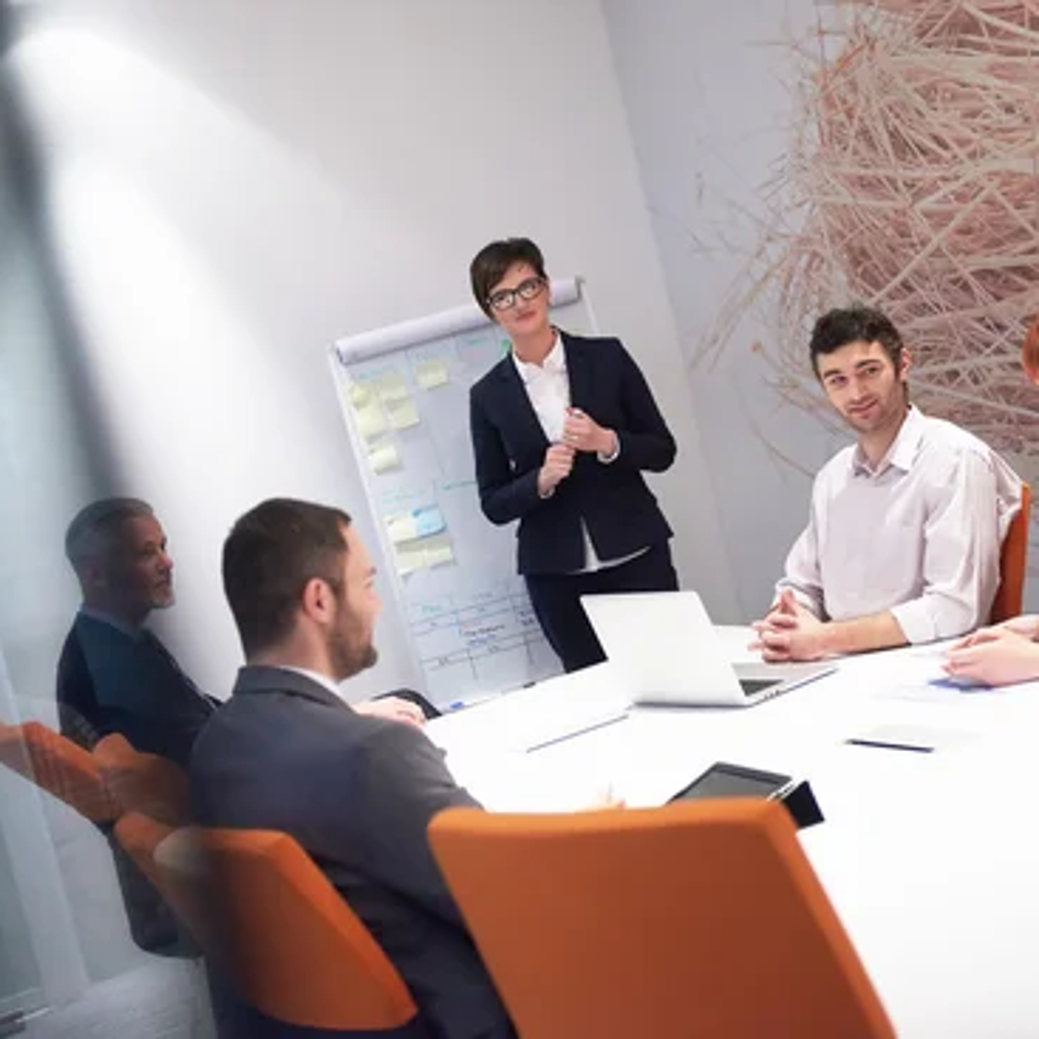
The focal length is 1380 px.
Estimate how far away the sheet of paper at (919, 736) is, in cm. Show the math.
Opposite edges: (852, 732), (969, 742)
Real size ~ 15.4 cm
Size in pixels = sqrt((969 - 852)**2 + (742 - 732)**2) = 117 px
Depth = focal length * real size / size in pixels = 1380 * 15.4 / 117 = 181.6 cm
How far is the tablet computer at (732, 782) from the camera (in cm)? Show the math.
Opposite edges: (685, 786), (798, 781)
Real size ~ 13.3 cm
Size in pixels = sqrt((798 - 685)**2 + (786 - 781)**2) = 113 px
Depth = focal length * real size / size in pixels = 1380 * 13.3 / 113 = 162.4 cm
